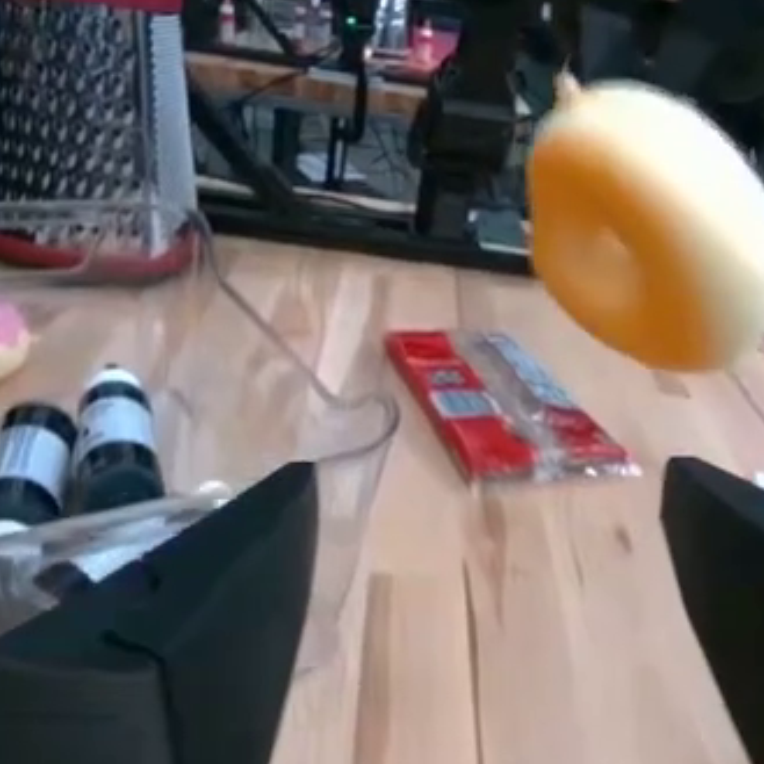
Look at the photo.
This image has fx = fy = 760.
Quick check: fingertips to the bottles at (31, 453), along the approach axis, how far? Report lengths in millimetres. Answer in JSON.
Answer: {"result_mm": 186}
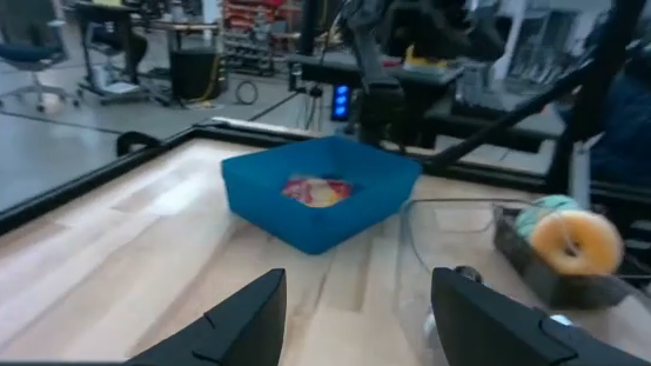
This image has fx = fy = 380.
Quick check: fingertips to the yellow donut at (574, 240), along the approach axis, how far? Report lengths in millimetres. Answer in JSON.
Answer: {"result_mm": 263}
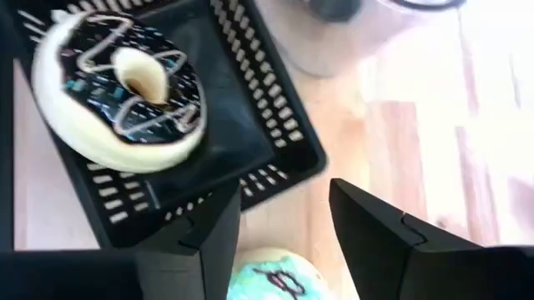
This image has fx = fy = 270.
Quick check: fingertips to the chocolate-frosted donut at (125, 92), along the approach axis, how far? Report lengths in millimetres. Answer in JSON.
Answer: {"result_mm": 31}
